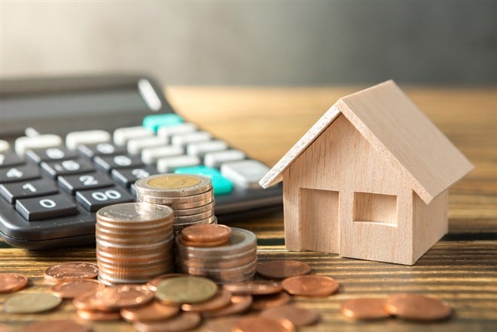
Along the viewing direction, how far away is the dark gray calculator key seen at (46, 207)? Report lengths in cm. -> approx. 38.9 cm
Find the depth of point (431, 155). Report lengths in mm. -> approx. 386 mm
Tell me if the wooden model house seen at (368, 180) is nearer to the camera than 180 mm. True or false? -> false
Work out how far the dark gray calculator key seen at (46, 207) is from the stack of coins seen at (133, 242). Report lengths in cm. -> approx. 5.3 cm
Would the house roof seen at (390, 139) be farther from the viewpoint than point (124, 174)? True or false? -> false
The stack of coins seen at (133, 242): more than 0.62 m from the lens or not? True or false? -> false
